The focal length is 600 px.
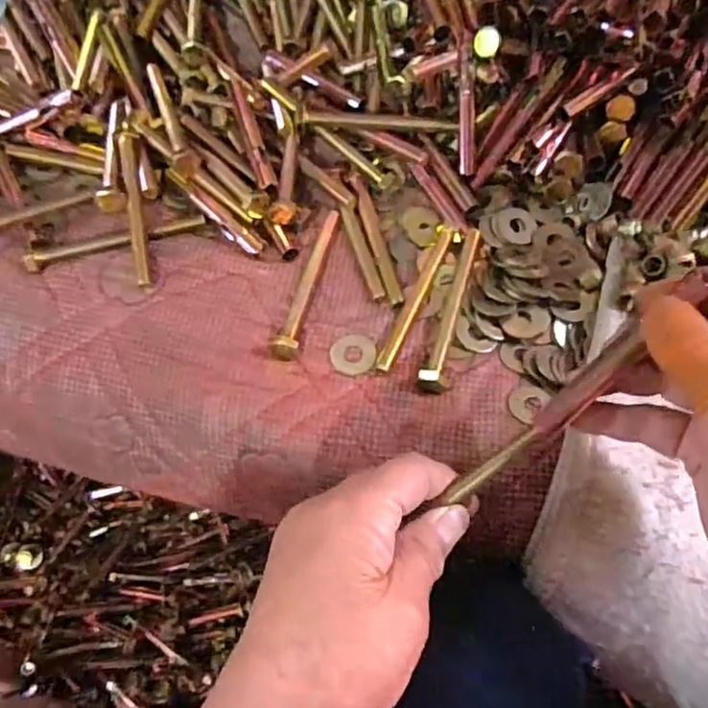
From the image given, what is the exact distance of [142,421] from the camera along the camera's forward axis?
0.337 meters

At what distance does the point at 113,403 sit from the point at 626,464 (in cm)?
26.9

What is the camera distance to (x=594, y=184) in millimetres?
371

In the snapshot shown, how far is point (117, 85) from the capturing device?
41.0 centimetres

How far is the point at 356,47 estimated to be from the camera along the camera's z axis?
415mm

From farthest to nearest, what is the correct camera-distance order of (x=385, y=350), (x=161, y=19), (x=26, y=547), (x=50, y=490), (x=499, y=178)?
(x=50, y=490), (x=26, y=547), (x=161, y=19), (x=499, y=178), (x=385, y=350)

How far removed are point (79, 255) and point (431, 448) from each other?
0.769ft

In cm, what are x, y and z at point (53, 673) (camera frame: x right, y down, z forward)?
(-29.2, 31.1, 58.7)

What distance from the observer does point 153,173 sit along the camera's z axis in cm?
37.7

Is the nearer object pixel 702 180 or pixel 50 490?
pixel 702 180

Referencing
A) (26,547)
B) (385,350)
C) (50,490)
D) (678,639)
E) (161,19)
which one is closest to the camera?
(678,639)

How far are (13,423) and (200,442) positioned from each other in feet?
0.403

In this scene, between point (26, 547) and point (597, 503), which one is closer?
point (597, 503)

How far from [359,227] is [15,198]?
21.3 centimetres

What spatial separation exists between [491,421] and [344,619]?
0.143m

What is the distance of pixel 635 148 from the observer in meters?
0.366

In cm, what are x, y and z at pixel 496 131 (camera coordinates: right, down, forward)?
(9.1, -14.2, 38.5)

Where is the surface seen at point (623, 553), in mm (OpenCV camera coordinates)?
(118, 87, 265)

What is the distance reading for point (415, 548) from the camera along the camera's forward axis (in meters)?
0.231

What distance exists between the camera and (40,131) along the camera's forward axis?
38.4 cm

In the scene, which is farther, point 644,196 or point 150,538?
point 150,538

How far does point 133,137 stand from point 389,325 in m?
0.200

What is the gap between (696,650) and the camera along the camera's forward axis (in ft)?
0.842
